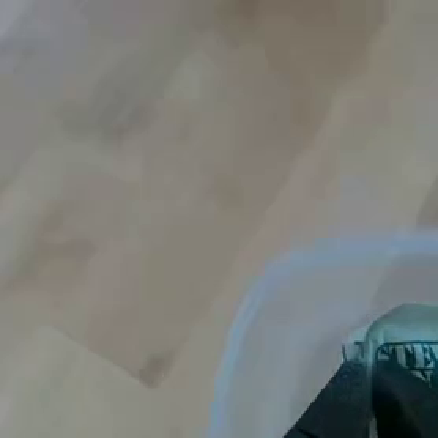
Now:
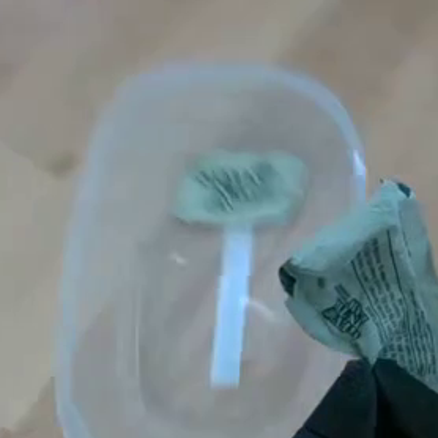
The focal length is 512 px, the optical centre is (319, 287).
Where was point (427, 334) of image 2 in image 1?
moved
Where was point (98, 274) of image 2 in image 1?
out of view
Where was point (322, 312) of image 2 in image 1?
moved
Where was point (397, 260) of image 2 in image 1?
moved
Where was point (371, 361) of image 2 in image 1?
on the gripper
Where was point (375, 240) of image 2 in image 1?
moved
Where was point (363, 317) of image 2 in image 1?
moved
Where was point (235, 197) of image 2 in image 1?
hidden
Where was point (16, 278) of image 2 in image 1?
out of view
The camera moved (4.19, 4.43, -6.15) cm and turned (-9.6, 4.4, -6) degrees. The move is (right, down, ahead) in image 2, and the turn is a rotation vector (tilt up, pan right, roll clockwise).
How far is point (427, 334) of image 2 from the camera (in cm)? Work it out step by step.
Same point in image 1: it moved, so can't triangulate
Estimated depth ≈ 10.9 cm
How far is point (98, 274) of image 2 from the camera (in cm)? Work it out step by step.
Same point in image 1: out of view, so can't triangulate
Estimated depth ≈ 21.5 cm
